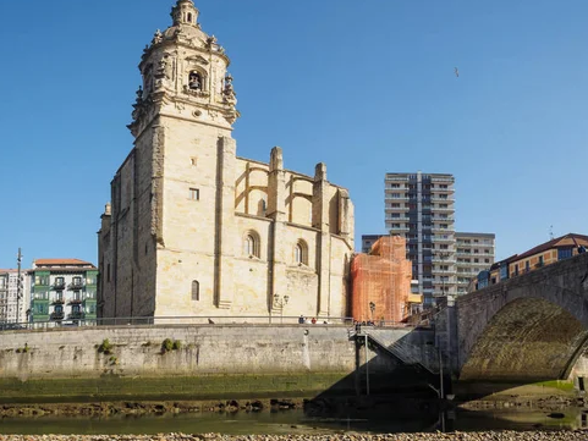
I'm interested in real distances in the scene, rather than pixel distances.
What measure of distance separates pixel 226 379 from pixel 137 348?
5697 millimetres

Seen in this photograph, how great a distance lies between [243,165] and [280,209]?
7316 mm

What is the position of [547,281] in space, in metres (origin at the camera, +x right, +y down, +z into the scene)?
(12.28, 2.97, 38.18)

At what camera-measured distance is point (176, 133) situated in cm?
6091

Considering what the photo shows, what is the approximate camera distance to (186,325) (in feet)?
161

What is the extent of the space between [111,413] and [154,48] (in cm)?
3146

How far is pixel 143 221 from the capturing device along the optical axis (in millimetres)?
61382

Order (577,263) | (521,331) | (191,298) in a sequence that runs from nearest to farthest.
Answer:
(577,263) → (521,331) → (191,298)

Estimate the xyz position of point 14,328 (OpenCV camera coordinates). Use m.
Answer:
(-18.70, 7.19, 53.85)

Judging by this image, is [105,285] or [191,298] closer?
[191,298]

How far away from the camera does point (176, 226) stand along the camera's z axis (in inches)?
2326

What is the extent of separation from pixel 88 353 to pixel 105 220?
32397 mm

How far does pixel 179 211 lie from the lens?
59486 millimetres

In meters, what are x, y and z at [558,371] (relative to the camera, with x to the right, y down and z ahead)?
(17.13, 9.84, 51.09)

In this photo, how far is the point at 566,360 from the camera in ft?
165

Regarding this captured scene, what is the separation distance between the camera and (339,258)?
7240cm

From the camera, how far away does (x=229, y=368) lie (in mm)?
48867

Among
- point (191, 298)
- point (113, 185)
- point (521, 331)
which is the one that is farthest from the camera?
point (113, 185)

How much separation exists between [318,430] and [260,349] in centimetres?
1540

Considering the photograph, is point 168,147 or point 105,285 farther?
point 105,285

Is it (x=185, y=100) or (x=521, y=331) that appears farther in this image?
(x=185, y=100)

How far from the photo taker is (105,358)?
48.0m

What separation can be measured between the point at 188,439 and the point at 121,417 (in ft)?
52.6
